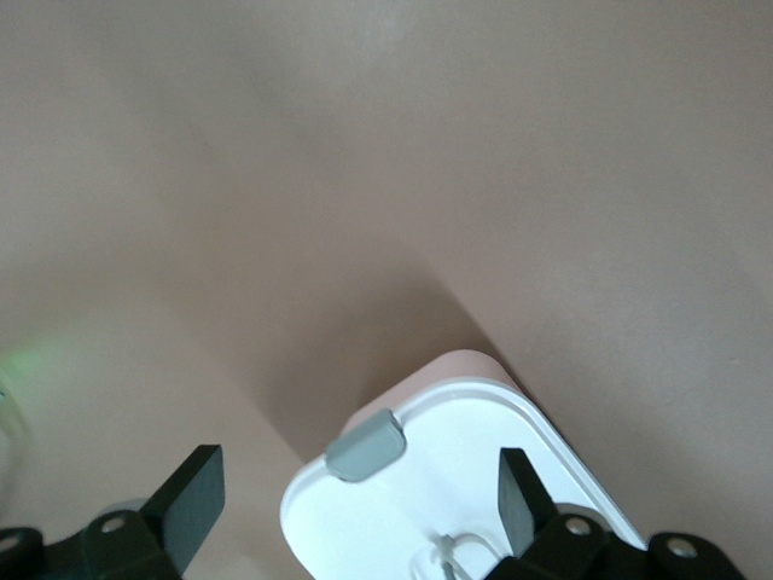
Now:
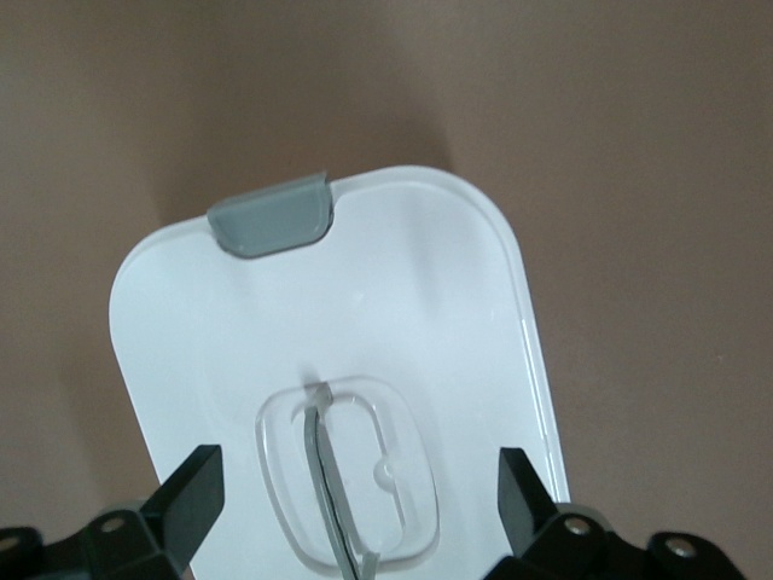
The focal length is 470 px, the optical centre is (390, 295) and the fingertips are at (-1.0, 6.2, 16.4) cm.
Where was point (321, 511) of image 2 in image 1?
out of view
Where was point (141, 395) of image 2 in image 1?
out of view
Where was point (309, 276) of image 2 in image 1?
[406, 476]
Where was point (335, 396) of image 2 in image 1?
[455, 540]
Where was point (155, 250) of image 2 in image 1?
[301, 495]
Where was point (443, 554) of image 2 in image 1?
out of view
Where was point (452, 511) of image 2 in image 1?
out of view
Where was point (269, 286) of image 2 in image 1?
[383, 491]
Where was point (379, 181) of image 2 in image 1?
[428, 406]
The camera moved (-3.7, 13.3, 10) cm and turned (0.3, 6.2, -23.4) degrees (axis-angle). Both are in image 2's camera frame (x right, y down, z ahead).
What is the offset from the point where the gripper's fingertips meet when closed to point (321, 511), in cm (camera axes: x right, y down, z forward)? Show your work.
Same point in image 1: out of view, so can't triangulate
Depth: about 27.9 cm
Right of the camera = (x - centre x) * depth / focal length = (321 - 390) * 27.9 / 470 = -4.1 cm
Down from the camera = (y - centre y) * depth / focal length = (511 - 295) * 27.9 / 470 = 12.8 cm
Offset = (right, down, depth) - fingertips = (-4.1, 12.8, 27.9) - (-1.0, 6.2, 16.4) = (-3.1, 6.6, 11.5) cm
Between the fingers? no
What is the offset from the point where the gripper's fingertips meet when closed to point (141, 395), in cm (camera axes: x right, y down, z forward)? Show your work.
Same point in image 1: out of view, so can't triangulate
Depth: about 26.9 cm
Right of the camera: about -14.4 cm
Down from the camera: about 5.8 cm
Offset = (right, down, depth) - fingertips = (-14.4, 5.8, 26.9) - (-1.0, 6.2, 16.4) = (-13.4, -0.4, 10.5) cm
Between the fingers? no
